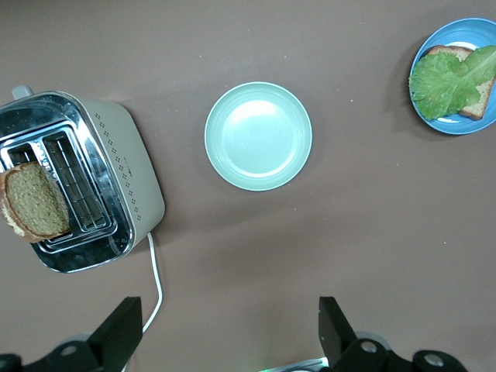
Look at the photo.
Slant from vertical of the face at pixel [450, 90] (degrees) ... 81°
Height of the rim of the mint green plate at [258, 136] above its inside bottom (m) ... 0.015 meters
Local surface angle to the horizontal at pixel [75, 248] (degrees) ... 5°
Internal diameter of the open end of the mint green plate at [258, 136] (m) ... 0.185 meters
